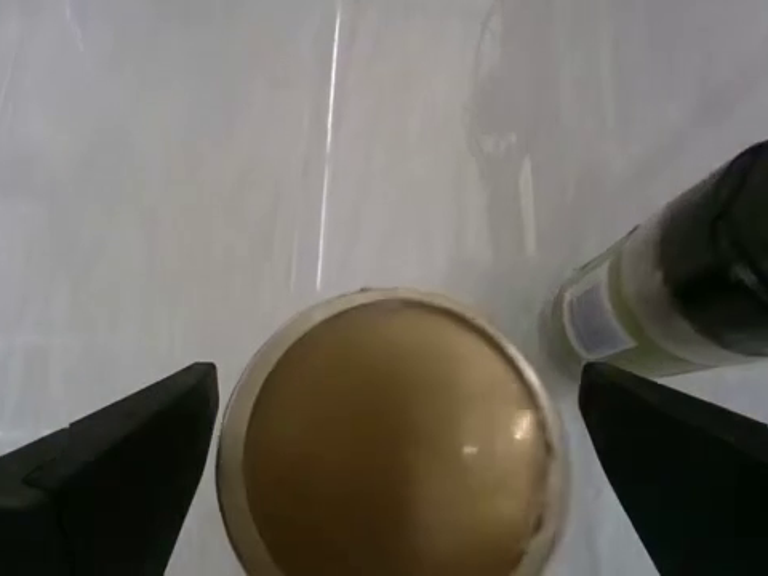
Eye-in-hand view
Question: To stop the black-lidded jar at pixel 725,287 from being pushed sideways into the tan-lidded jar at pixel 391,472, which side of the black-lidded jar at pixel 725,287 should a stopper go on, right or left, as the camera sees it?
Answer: left

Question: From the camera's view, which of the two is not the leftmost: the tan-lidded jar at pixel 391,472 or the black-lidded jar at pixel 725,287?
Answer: the black-lidded jar

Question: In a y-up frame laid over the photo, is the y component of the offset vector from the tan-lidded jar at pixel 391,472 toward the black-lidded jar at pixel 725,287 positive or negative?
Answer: positive

